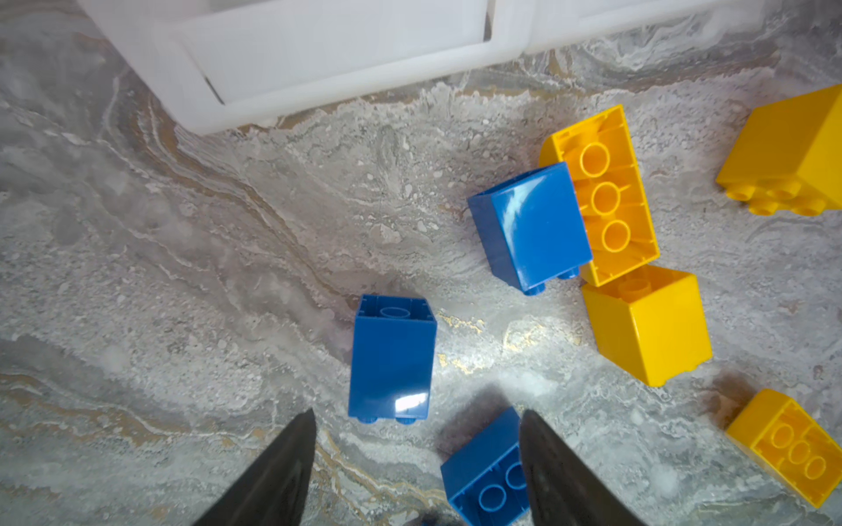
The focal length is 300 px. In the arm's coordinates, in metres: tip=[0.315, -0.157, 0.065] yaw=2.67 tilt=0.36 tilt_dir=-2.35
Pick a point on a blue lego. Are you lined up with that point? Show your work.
Blue lego: pixel (396, 322)
Spot straight below the gripper: (411, 384)
Error right in the picture ≈ -0.006 m
Error up in the picture ≈ 0.025 m
Picture right, in the arm's axes = (cos(yaw), sin(yaw)) = (cos(2.67), sin(2.67)) = (-0.891, 0.454)
Picture up, in the arm's axes = (-sin(yaw), cos(yaw)) = (-0.454, -0.891)
Move = error right × picture right + error up × picture up = -0.006 × (-0.891, 0.454) + 0.025 × (-0.454, -0.891) = (-0.006, -0.025) m
Target = tip + move = (0.315, -0.157) + (-0.006, -0.025) = (0.309, -0.182) m
Length of the move = √((-0.006)² + (-0.025)²) = 0.026 m
Lined up (within 0.02 m)? 0.026 ≥ 0.02, so no
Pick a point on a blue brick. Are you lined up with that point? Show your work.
Blue brick: pixel (483, 477)
Spot straight below the gripper: (411, 384)
Error right in the picture ≈ 0.036 m
Error up in the picture ≈ -0.053 m
Picture right, in the arm's axes = (cos(yaw), sin(yaw)) = (cos(2.67), sin(2.67)) = (-0.891, 0.454)
Picture up, in the arm's axes = (-sin(yaw), cos(yaw)) = (-0.454, -0.891)
Move = error right × picture right + error up × picture up = 0.036 × (-0.891, 0.454) + (-0.053) × (-0.454, -0.891) = (-0.008, 0.064) m
Target = tip + move = (0.315, -0.157) + (-0.008, 0.064) = (0.307, -0.093) m
Length of the move = √((-0.008)² + 0.064²) = 0.064 m
Lined up (within 0.02 m)? 0.064 ≥ 0.02, so no
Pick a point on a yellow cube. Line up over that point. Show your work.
Yellow cube: pixel (644, 311)
Spot straight below the gripper: (411, 384)
Error right in the picture ≈ 0.098 m
Error up in the picture ≈ 0.025 m
Picture right, in the arm's axes = (cos(yaw), sin(yaw)) = (cos(2.67), sin(2.67)) = (-0.891, 0.454)
Picture up, in the arm's axes = (-sin(yaw), cos(yaw)) = (-0.454, -0.891)
Move = error right × picture right + error up × picture up = 0.098 × (-0.891, 0.454) + 0.025 × (-0.454, -0.891) = (-0.099, 0.022) m
Target = tip + move = (0.315, -0.157) + (-0.099, 0.022) = (0.216, -0.135) m
Length of the move = √((-0.099)² + 0.022²) = 0.101 m
Lined up to begin with (within 0.02 m)? 0.101 ≥ 0.02, so no
